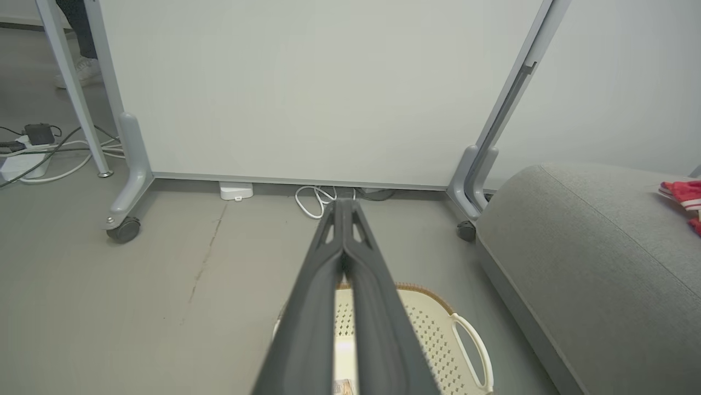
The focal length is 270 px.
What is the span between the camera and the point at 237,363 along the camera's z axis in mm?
466

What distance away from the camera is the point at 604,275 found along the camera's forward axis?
1.288 ft

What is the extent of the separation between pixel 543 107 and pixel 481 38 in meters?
0.324

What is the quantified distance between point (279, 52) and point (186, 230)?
498 millimetres

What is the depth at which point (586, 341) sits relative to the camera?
40.3 cm

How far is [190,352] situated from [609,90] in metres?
1.284

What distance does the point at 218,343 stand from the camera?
485 mm

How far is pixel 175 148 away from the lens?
69.1 cm

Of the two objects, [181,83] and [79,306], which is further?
[181,83]

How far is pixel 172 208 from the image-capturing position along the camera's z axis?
73.3 cm

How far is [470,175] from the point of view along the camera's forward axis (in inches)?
36.68

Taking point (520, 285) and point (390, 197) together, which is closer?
point (520, 285)

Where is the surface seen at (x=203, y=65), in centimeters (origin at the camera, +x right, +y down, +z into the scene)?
(-33.5, -28.2, 58.9)

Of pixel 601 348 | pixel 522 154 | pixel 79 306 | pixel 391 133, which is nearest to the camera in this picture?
pixel 601 348

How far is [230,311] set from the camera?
53.6cm

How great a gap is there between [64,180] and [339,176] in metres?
0.817

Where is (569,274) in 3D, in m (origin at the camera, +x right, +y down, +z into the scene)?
(0.370, 0.142, 0.444)

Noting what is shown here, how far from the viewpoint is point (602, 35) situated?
68.8 centimetres

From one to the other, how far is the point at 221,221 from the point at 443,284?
611mm

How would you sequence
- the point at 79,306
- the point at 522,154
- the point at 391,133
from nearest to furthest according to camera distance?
the point at 79,306
the point at 391,133
the point at 522,154

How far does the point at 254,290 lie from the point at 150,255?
0.262 meters

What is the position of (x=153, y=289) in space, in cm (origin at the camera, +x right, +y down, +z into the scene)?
(-41.5, 20.6, 54.3)

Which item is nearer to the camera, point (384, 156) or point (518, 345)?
point (518, 345)
